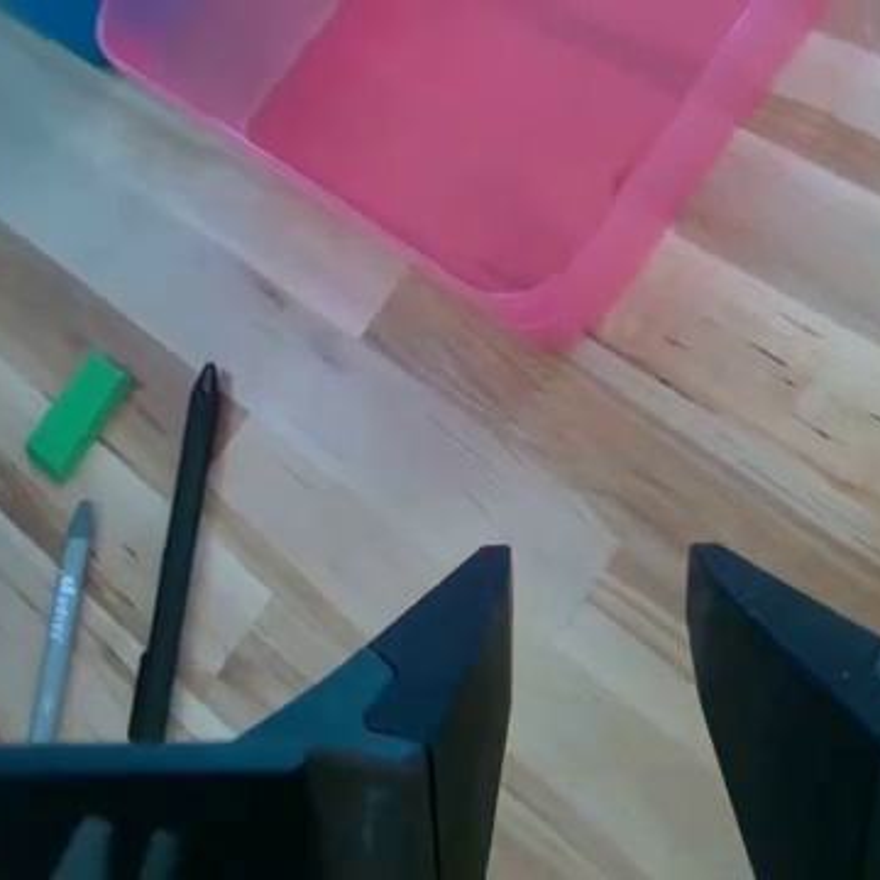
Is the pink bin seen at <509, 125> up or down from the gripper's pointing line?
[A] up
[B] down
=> A
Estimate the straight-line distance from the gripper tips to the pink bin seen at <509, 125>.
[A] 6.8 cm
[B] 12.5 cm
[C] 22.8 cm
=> C
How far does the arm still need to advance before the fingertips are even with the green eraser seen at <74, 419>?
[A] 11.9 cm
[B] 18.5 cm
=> B
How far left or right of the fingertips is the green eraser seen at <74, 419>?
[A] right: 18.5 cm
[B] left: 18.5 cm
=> B
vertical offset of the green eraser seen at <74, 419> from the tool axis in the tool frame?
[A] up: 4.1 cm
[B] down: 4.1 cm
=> B
